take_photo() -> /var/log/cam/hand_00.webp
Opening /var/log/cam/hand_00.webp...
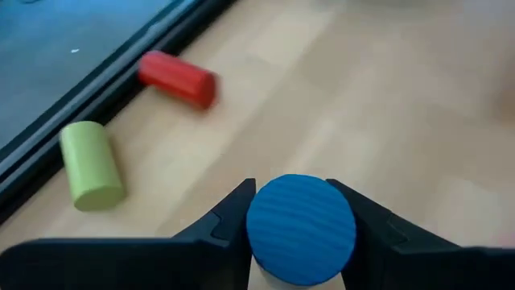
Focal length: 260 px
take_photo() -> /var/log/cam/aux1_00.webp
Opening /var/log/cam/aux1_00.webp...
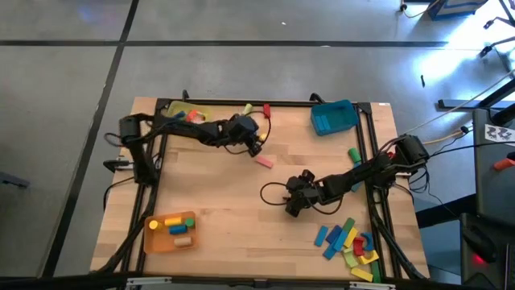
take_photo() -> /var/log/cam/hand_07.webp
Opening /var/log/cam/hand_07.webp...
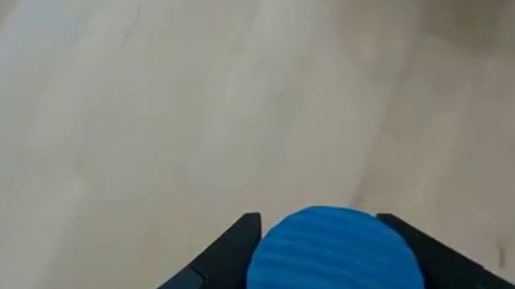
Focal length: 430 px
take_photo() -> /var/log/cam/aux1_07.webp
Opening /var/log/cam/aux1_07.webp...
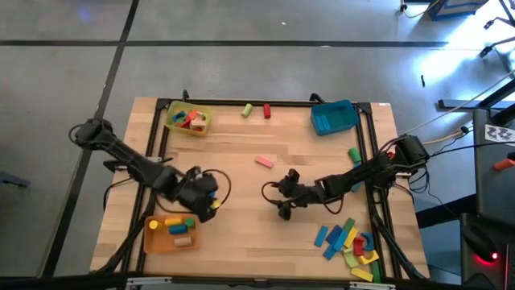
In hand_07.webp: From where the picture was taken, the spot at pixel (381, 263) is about 70 millimeters away.
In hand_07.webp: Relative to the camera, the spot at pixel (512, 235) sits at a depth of 235 millimeters.
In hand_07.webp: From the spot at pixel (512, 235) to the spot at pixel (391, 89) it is 108 millimeters.
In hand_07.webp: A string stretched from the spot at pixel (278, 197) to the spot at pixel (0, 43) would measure 189 millimeters.
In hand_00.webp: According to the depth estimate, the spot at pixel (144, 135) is 205 millimeters from the camera.
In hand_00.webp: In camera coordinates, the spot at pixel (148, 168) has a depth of 192 millimeters.
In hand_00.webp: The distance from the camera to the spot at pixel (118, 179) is 178 millimeters.
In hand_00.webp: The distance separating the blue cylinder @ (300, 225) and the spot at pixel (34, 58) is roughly 1916 millimeters.
